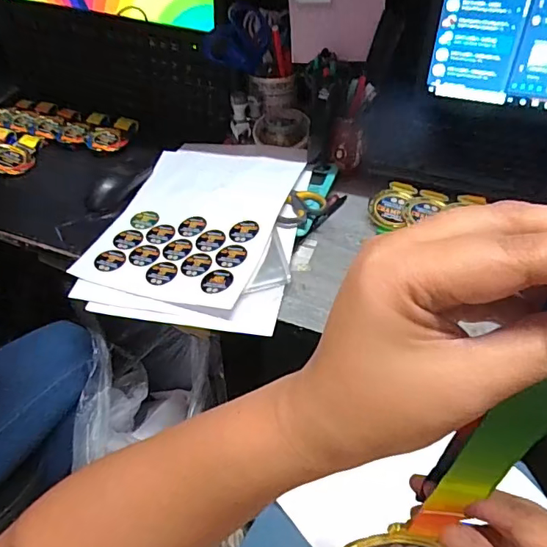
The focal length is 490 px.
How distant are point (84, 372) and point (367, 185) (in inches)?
19.14

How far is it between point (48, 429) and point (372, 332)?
66.1cm

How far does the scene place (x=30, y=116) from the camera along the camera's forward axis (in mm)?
821

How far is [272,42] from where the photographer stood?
707 mm

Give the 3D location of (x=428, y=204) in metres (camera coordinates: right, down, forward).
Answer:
(0.196, -0.087, 0.627)

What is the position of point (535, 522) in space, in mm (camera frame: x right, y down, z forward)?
(134, 127, 254)

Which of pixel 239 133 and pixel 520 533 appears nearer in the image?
pixel 520 533

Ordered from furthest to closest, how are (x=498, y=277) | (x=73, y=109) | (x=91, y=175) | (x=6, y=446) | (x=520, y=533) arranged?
(x=73, y=109)
(x=91, y=175)
(x=6, y=446)
(x=520, y=533)
(x=498, y=277)

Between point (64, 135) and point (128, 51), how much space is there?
16.8 centimetres

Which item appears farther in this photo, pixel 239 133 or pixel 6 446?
pixel 239 133

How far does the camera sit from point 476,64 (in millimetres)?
649

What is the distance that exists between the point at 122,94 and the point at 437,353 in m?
0.784

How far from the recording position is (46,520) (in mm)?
273

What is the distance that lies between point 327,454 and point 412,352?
58mm

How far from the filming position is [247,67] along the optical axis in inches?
27.49

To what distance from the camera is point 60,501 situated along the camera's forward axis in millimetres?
276

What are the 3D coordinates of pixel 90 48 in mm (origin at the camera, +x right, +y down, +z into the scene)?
(-298, -368, 798)

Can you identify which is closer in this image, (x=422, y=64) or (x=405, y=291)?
(x=405, y=291)

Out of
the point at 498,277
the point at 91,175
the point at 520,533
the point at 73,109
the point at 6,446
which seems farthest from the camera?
the point at 73,109

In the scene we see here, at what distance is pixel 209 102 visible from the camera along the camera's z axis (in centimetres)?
76.3

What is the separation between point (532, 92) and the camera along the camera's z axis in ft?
2.090

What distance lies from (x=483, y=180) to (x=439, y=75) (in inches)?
6.07

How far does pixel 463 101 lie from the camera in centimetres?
68.2
